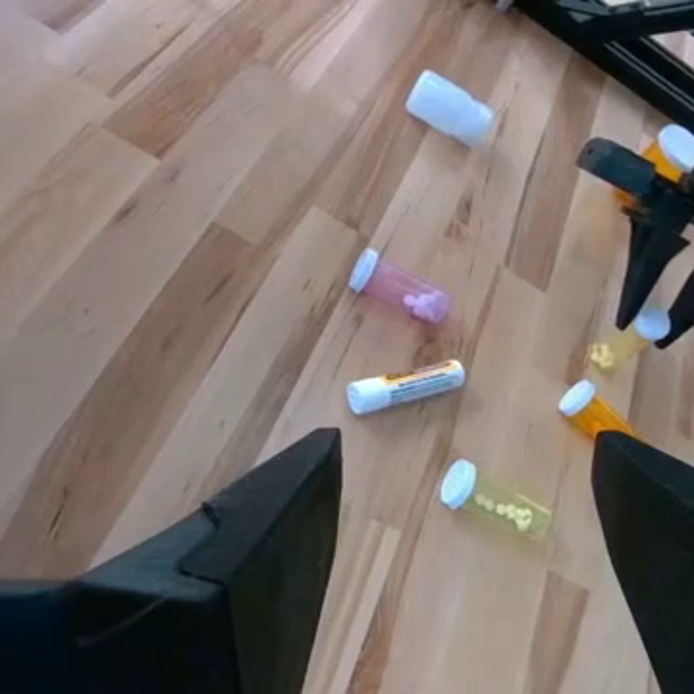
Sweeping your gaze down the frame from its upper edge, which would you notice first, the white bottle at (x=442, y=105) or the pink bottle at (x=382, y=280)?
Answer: The white bottle.
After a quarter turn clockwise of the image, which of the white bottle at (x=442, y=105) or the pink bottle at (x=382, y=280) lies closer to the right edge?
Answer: The white bottle.
